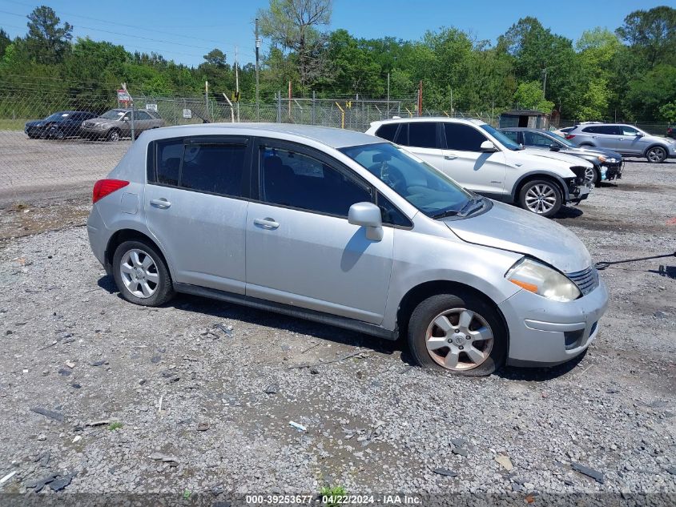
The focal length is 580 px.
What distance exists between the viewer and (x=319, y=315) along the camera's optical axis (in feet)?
15.9

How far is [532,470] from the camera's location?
10.9ft

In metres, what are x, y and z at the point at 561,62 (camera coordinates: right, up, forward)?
(30.24, 25.95, 78.65)

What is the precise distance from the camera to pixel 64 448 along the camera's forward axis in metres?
3.51

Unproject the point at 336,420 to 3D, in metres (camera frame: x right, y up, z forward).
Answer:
(-0.01, -1.10, 3.83)

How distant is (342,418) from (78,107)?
641 inches

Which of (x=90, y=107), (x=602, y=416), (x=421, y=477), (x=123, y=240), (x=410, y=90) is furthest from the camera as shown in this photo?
(x=410, y=90)

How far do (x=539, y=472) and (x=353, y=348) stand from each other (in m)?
1.96

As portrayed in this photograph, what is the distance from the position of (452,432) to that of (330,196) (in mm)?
2072

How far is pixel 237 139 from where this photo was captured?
5.16 metres

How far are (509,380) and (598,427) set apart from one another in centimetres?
76

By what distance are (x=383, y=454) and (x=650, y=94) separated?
6877cm

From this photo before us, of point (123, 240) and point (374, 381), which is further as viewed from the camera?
point (123, 240)

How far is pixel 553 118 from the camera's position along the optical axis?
7258 cm

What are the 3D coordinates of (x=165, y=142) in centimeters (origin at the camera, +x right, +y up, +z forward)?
(-165, 105, 553)

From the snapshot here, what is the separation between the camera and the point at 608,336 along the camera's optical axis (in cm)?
526

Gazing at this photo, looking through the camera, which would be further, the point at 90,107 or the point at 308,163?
the point at 90,107

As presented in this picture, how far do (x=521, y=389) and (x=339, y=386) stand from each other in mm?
1341

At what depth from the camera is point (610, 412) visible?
396 centimetres

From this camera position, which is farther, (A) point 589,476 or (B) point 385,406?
(B) point 385,406

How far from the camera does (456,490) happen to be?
3168mm

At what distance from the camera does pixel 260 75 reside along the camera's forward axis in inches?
2547

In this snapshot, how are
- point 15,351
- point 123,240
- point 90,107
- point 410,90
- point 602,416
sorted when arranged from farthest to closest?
point 410,90
point 90,107
point 123,240
point 15,351
point 602,416
